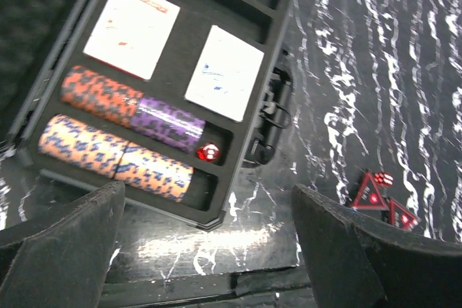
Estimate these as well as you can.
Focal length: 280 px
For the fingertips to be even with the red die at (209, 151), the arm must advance 12cm.
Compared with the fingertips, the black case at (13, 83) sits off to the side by 18cm left.
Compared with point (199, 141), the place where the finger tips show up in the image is lower.
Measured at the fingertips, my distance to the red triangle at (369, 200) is 36cm.
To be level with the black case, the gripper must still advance 13cm.
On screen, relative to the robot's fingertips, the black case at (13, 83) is higher.
